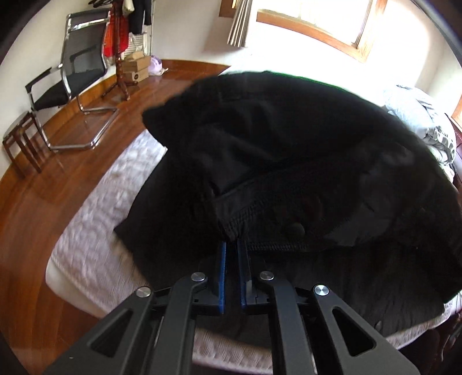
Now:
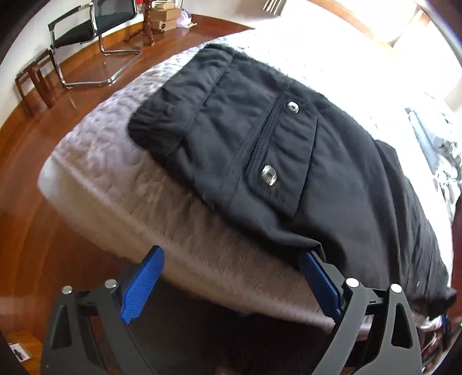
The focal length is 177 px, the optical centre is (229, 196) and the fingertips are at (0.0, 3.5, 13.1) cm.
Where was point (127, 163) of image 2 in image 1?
[116, 284]
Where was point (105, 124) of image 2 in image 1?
[88, 244]
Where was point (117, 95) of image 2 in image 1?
[91, 203]
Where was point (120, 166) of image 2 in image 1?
[110, 286]
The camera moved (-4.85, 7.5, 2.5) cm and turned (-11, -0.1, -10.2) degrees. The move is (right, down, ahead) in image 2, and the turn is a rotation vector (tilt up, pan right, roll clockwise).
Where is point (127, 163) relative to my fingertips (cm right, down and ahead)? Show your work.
In image 1: (116, 284)
Lens distortion: too large to triangulate
Estimated depth ≈ 14.2 cm
Right of the camera ≈ -9.4 cm
Down from the camera ≈ -3.0 cm
Offset = (right, down, depth) − fingertips = (-9.4, -3.0, 14.2) − (0.0, 3.5, 13.1) = (-9.4, -6.5, 1.1) cm
Between the fingers? no
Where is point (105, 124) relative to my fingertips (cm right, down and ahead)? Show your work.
In image 1: (88, 244)
Lens distortion: too large to triangulate
Estimated depth ≈ 14.8 cm
Right of the camera ≈ -13.7 cm
Down from the camera ≈ -7.9 cm
Offset = (right, down, depth) − fingertips = (-13.7, -7.9, 14.8) − (0.0, 3.5, 13.1) = (-13.7, -11.4, 1.7) cm
Between the fingers? no
